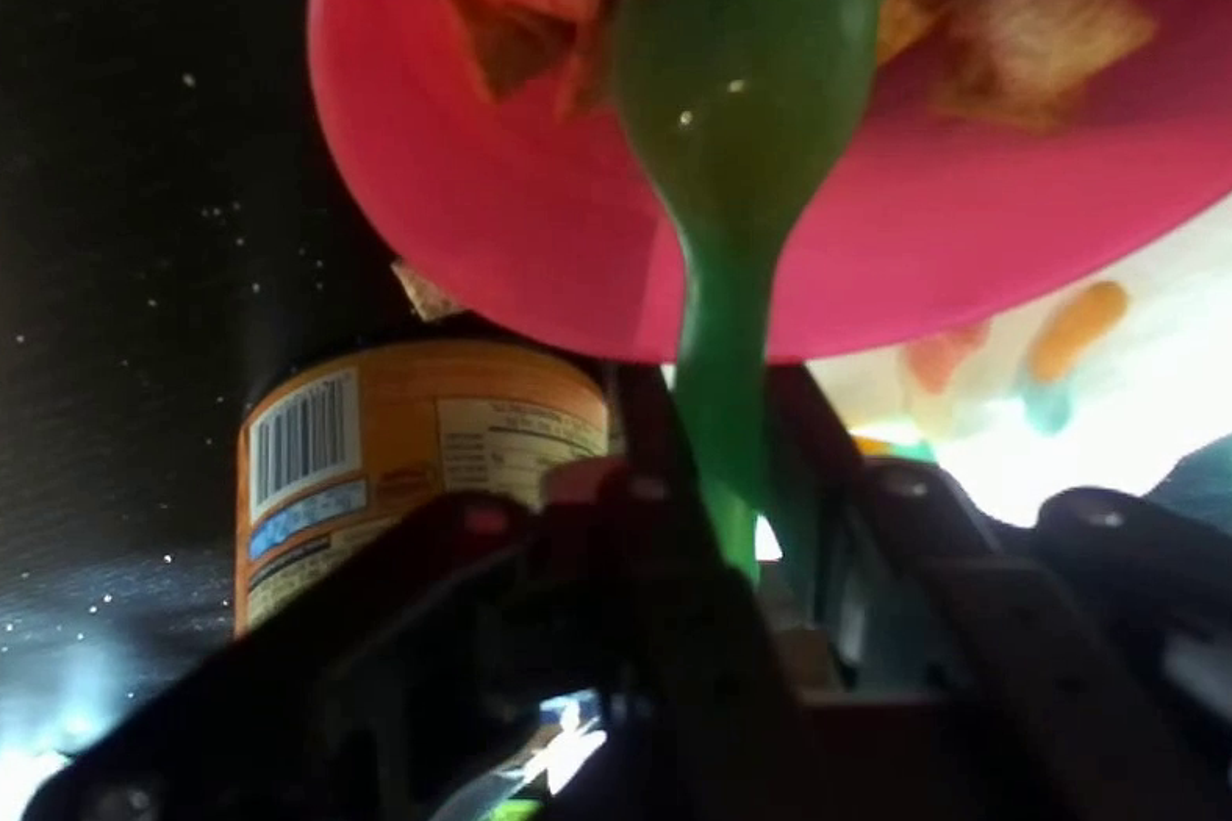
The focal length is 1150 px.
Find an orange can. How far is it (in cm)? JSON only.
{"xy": [421, 419], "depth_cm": 21.8}
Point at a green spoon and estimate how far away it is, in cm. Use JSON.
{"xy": [734, 161], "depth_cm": 14.0}
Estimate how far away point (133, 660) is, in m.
0.35
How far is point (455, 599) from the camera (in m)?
0.11
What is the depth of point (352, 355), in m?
0.23
